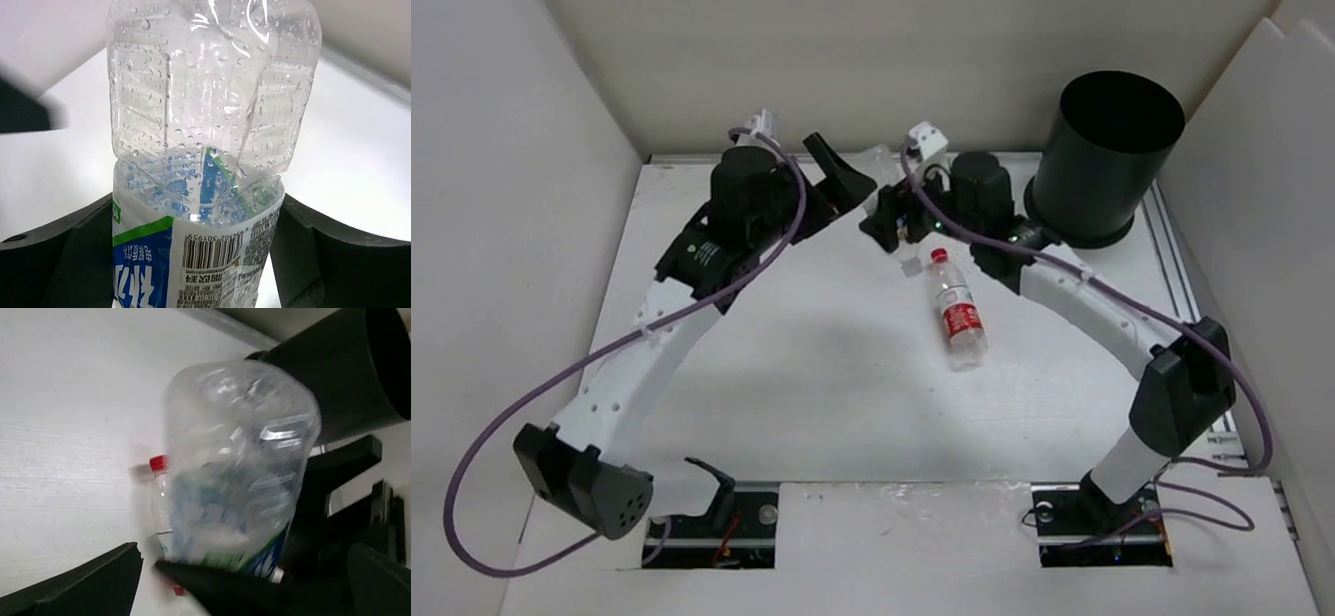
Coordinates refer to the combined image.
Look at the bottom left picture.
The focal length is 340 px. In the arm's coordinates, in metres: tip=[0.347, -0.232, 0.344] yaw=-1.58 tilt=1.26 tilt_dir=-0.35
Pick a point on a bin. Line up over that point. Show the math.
Bin: at (351, 367)
Going straight down, the gripper lands at: (35, 575)
Error right in the picture: about 0.311 m
Error up in the picture: about 0.299 m
Picture right, in the arm's axes = (cos(yaw), sin(yaw)) = (cos(-1.58), sin(-1.58)) = (-0.009, -1.000)
Picture up, in the arm's axes = (-sin(yaw), cos(yaw)) = (1.000, -0.009)
Move = error right * picture right + error up * picture up = 0.311 * (-0.009, -1.000) + 0.299 * (1.000, -0.009) = (0.296, -0.314) m
Goal = tip + move = (0.347, -0.232) + (0.296, -0.314) = (0.643, -0.546) m
Length of the move = sqrt(0.296^2 + (-0.314)^2) = 0.432 m
Lined up before the move (within 0.02 m)? 0.432 >= 0.02, so no
